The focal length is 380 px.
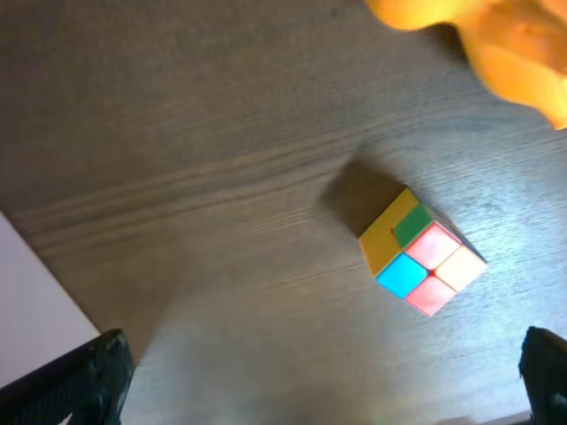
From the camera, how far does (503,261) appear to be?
0.273 m

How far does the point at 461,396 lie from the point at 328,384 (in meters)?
0.125

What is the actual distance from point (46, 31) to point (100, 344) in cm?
19.2

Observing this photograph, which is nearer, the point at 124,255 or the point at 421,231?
the point at 421,231

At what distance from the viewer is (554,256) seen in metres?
0.272

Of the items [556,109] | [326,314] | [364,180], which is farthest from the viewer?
[326,314]

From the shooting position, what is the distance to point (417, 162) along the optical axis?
240 mm

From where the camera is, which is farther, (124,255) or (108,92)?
(124,255)

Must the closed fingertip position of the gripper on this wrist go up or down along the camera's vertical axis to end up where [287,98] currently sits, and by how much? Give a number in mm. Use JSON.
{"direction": "up", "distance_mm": 101}

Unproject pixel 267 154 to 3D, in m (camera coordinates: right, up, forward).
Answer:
(-0.009, 0.036, 0.237)

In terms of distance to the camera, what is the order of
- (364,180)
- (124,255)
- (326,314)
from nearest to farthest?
(364,180), (124,255), (326,314)

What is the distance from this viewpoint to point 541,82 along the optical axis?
16.4 cm

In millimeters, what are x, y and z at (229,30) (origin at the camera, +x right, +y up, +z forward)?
(-28, 98, 208)

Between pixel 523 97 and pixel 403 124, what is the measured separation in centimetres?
6.9

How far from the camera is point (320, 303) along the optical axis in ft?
0.944

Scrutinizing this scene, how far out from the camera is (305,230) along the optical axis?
261mm

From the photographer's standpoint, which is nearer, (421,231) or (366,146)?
(421,231)

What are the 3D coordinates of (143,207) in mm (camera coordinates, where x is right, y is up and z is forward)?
(-89, 3, 253)

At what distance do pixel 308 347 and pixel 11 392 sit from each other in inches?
10.23

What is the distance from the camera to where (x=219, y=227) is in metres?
0.259

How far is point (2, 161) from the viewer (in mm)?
239

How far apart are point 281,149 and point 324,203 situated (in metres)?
0.046

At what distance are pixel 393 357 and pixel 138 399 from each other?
0.706ft

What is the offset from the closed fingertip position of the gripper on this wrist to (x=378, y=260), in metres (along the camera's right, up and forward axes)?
(0.049, 0.006, 0.133)

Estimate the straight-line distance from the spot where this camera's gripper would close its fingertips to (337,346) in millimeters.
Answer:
227

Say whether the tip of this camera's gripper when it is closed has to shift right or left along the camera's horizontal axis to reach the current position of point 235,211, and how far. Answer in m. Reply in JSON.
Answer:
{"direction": "left", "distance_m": 0.039}

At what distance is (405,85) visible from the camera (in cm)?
21.9
